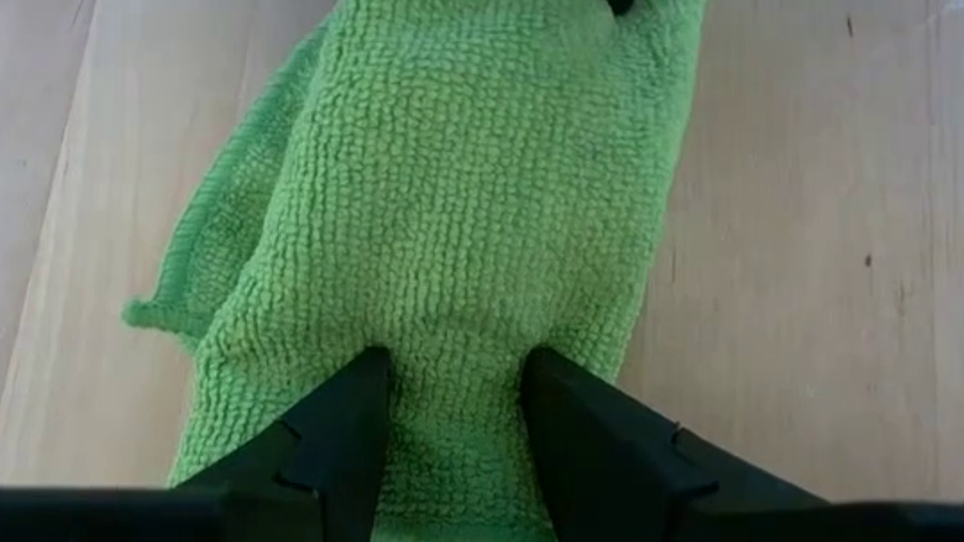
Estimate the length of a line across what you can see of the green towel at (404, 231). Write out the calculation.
Actual size ≈ 8.3 cm
Edge pixels: (211, 171), (639, 304)
Size in the image = √((639 − 211)² + (304 − 171)²) = 448 px
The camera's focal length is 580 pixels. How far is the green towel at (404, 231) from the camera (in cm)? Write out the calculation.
Depth = focal length × actual size ÷ size in the image = 580 × 8.3 ÷ 448 = 10.7 cm
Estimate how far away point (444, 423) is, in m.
0.100
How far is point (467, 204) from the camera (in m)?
0.102
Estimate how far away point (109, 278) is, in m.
0.112
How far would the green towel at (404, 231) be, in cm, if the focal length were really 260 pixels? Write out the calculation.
Depth = focal length × actual size ÷ size in the image = 260 × 8.3 ÷ 448 = 4.8 cm
